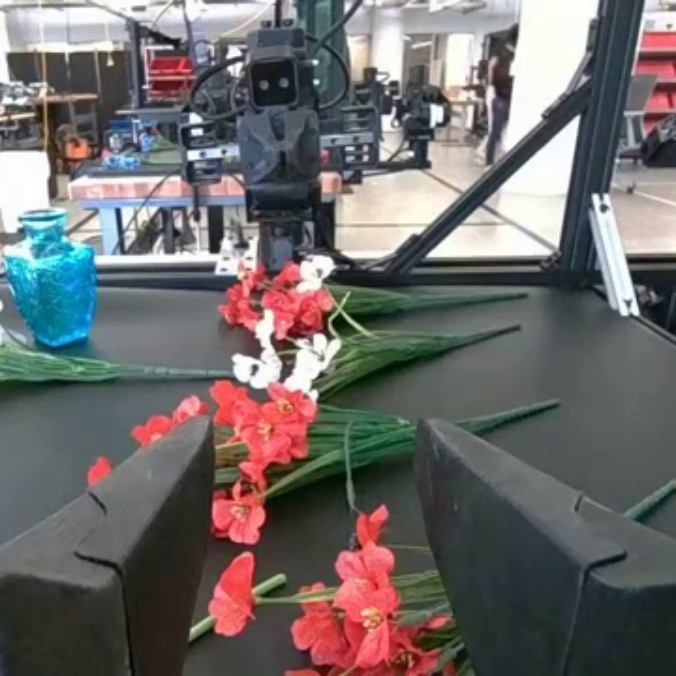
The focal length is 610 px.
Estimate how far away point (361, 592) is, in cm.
24.5
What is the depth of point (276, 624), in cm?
28.9
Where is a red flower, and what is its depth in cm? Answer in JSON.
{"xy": [231, 603], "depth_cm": 25.2}
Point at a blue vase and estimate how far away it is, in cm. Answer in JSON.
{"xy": [51, 263], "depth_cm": 55.9}
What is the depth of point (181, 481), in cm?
7.9
